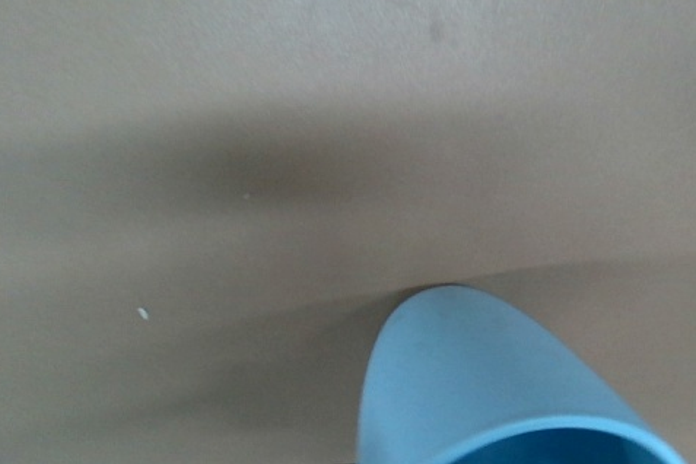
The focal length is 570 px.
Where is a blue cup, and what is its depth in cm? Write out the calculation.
Pixel: (483, 413)
Endpoints: (357, 460), (666, 442)
Size in pixels = √((666 − 357)² + (460 − 442)²) = 310 px
True size ≈ 7.6 cm
Depth = focal length × true size ÷ size in pixels = 570 × 7.6 ÷ 310 = 14.0 cm
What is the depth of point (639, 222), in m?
0.210
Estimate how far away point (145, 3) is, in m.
0.165
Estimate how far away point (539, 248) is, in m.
0.210
